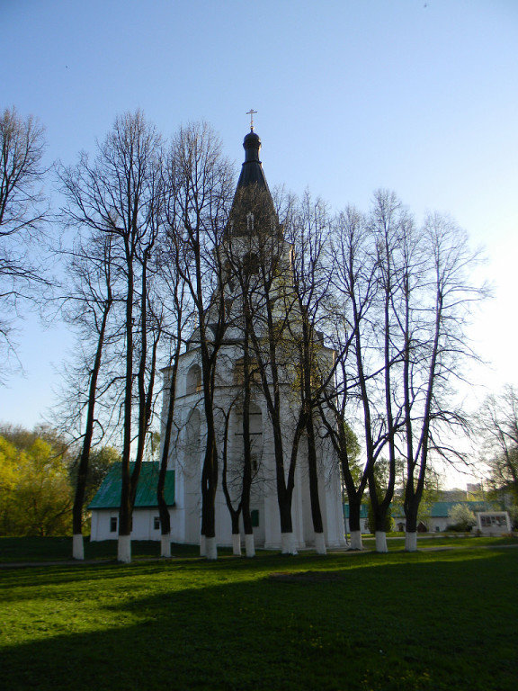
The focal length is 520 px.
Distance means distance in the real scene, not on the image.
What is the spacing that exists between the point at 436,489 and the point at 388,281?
12111 mm

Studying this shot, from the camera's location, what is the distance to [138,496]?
33.6 metres

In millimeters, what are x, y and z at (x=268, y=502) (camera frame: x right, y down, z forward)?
(509, 8452, 28234)

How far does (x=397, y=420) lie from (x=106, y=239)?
1310 cm

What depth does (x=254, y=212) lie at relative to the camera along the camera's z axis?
19.0m

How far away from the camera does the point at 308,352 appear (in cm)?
1816

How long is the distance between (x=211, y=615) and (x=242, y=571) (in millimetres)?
6076

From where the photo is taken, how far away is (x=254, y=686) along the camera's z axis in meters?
5.51

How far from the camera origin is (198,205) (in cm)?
1911

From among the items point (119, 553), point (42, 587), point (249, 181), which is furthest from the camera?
point (249, 181)

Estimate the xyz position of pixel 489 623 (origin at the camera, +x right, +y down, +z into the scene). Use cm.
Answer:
(359, 431, 815)

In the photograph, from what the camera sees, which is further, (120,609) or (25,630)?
(120,609)

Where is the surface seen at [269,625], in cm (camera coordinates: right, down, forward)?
(15, 414, 775)

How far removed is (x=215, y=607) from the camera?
29.5 ft

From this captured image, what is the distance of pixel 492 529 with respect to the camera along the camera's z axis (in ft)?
125

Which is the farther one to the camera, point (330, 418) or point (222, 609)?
point (330, 418)

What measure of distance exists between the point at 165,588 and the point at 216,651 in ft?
15.6

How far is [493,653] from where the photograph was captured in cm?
668

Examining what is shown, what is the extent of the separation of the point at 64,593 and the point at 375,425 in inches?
533

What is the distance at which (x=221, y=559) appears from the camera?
19.0 metres

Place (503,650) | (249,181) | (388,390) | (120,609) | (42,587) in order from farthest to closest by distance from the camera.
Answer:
(249,181), (388,390), (42,587), (120,609), (503,650)

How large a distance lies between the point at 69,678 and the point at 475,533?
130ft

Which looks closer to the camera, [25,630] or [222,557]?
[25,630]
